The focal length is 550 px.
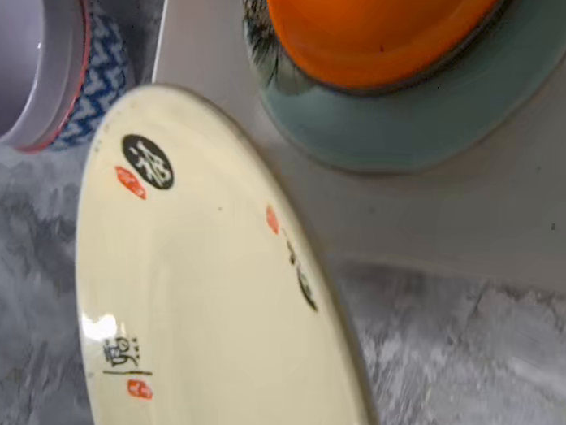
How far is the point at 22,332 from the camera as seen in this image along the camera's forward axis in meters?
0.503

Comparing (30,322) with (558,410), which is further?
(30,322)

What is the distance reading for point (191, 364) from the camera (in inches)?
6.88

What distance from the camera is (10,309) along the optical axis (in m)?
0.523

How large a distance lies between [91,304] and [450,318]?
151 mm

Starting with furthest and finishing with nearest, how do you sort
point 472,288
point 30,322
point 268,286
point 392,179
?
point 30,322 → point 392,179 → point 472,288 → point 268,286

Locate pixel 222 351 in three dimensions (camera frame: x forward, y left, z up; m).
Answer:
(0.158, 0.016, -0.037)

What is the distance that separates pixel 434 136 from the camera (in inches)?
9.08

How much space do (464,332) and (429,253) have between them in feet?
0.131

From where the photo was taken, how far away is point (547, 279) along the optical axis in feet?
0.719

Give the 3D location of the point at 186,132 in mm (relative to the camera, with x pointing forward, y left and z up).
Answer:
(135, 21, 17)

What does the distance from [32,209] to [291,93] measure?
12.45 inches

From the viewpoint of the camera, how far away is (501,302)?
0.232m

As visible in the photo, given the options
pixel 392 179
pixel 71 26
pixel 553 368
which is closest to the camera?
pixel 553 368

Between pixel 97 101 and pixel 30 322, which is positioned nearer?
pixel 97 101

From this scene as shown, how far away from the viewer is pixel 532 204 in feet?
0.746

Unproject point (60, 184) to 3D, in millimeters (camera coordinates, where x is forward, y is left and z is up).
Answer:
(494, 176, 20)

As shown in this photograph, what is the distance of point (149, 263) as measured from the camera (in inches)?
7.07

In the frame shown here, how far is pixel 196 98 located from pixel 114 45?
29.9 centimetres

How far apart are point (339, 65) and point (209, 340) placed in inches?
5.57

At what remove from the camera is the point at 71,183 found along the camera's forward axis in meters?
0.482

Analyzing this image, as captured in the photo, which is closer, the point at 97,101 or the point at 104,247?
the point at 104,247

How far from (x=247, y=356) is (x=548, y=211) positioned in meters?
0.150
